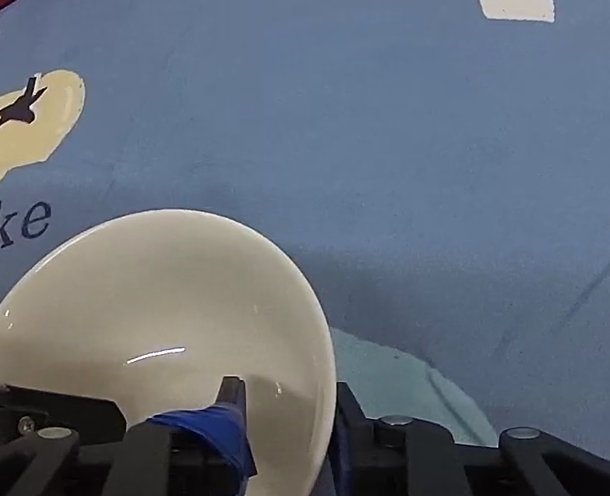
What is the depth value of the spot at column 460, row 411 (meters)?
Measured from the camera, the spot at column 460, row 411 is 0.164 meters away.
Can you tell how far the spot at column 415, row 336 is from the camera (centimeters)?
Along the camera's viewing axis, the spot at column 415, row 336 is 18.1 centimeters out.
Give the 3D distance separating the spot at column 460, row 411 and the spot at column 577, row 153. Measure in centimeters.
The spot at column 460, row 411 and the spot at column 577, row 153 sit about 11.2 centimeters from each other.
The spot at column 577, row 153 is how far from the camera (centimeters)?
The spot at column 577, row 153 sits 20.7 centimeters from the camera.
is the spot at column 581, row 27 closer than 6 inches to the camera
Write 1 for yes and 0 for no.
0
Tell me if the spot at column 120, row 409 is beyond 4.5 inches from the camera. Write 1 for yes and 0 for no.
1
